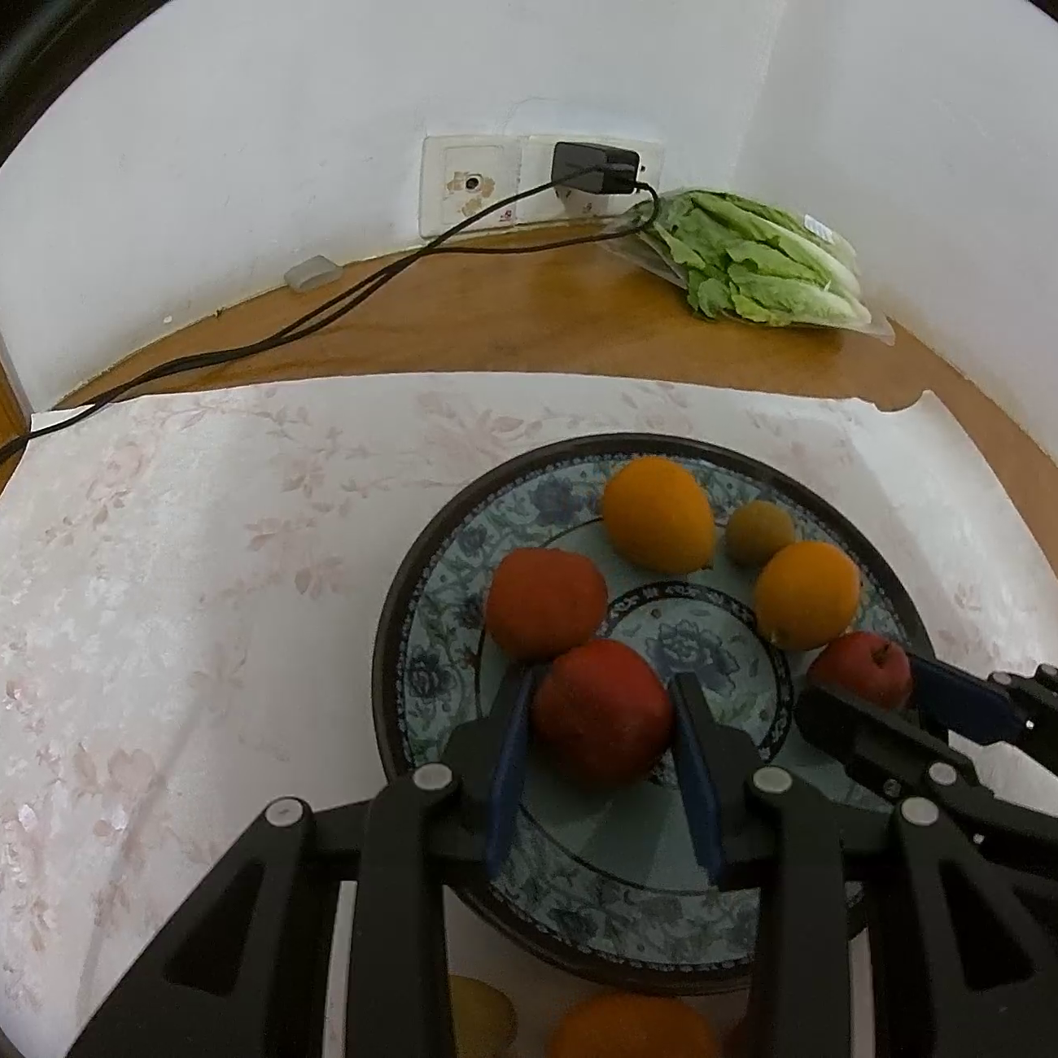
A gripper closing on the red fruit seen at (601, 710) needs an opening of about 0.029m.
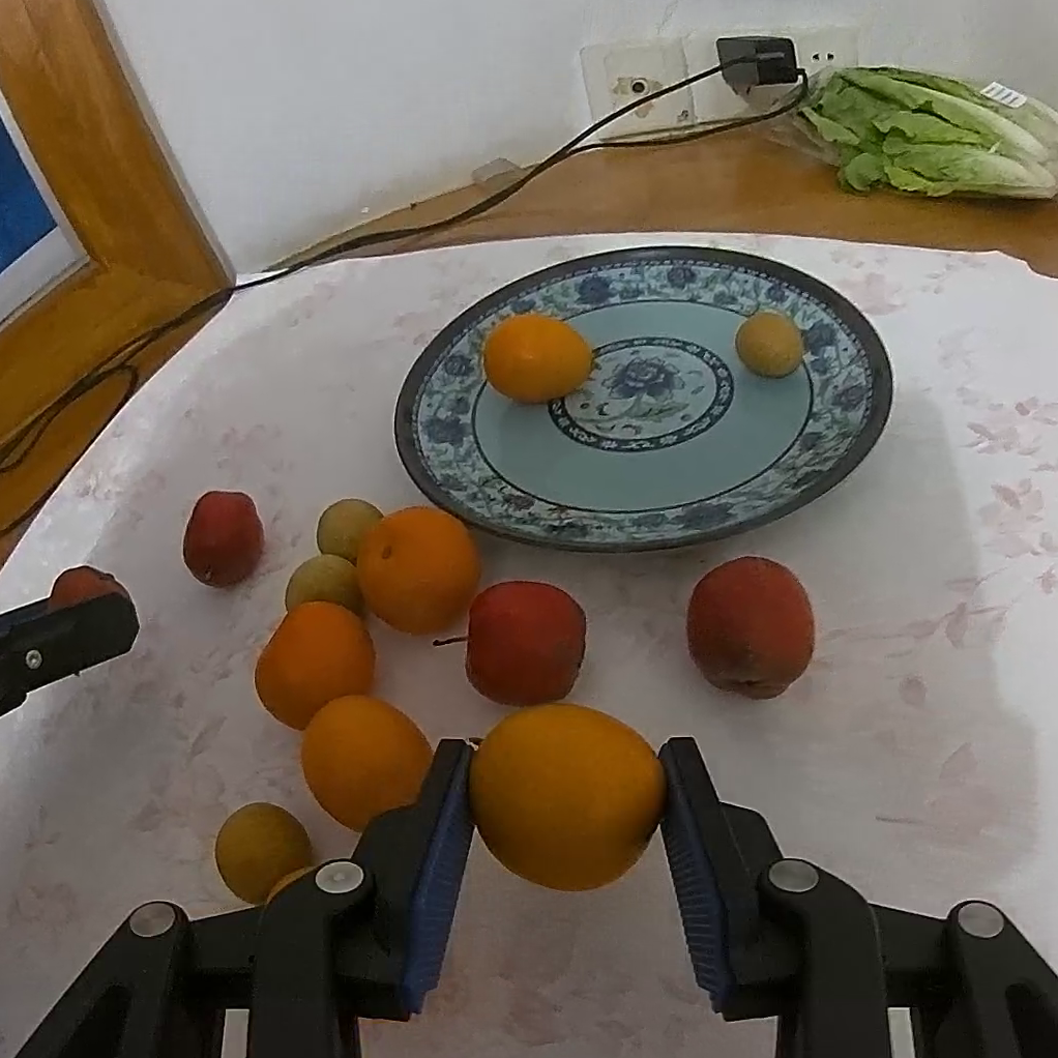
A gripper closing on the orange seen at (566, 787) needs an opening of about 0.034m.
